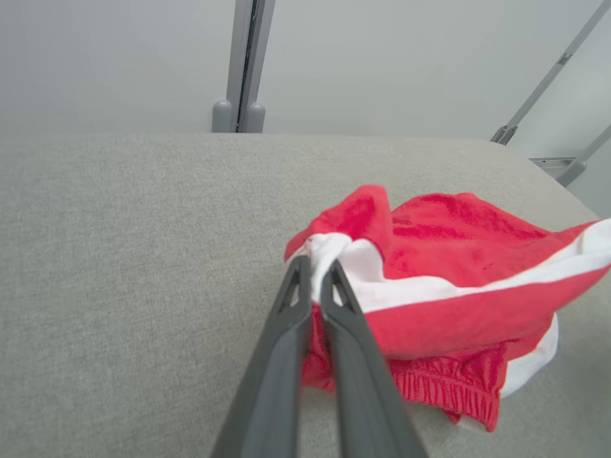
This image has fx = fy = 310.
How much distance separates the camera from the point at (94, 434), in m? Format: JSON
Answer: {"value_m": 0.150}
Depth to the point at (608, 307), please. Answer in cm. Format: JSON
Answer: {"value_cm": 33.3}
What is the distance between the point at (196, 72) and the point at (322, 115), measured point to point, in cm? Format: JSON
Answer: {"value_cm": 30.6}
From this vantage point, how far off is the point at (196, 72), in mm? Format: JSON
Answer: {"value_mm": 575}
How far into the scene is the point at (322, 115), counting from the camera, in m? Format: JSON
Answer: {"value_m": 0.764}
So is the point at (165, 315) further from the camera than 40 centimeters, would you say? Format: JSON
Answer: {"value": false}
